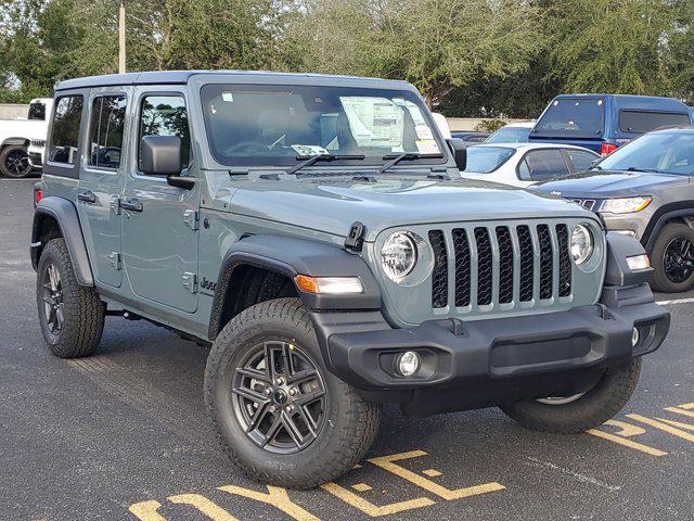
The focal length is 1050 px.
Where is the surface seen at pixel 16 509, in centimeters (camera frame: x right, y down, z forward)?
(-140, 105, 444)

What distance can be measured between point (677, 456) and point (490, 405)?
118 cm

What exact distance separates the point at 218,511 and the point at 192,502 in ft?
0.56

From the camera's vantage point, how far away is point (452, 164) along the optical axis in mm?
6273

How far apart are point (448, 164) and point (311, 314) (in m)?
2.19

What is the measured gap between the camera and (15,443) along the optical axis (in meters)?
5.33

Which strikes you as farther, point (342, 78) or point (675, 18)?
point (675, 18)

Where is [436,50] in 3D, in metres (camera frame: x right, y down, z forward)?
(3.56, -8.34, 41.72)

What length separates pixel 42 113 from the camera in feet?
82.8

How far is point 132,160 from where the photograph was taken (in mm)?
6273

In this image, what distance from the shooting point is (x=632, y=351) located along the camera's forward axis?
4797 millimetres

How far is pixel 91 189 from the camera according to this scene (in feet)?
21.9

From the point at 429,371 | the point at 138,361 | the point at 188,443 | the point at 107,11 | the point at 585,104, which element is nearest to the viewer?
the point at 429,371

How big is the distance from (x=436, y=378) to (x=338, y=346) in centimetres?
42

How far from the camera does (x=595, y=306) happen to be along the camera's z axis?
482cm

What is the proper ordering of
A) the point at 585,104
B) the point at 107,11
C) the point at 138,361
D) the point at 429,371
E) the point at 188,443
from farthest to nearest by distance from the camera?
the point at 107,11 > the point at 585,104 > the point at 138,361 > the point at 188,443 > the point at 429,371

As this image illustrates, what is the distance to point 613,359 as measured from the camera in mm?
4680

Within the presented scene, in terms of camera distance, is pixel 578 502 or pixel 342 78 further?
pixel 342 78

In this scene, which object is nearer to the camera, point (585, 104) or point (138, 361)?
point (138, 361)

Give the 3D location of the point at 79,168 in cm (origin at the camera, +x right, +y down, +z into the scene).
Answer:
(-176, -60, 689)

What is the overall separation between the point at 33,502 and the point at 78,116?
10.8 feet

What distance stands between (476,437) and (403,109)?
2.04 metres

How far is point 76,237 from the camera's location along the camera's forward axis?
6758mm
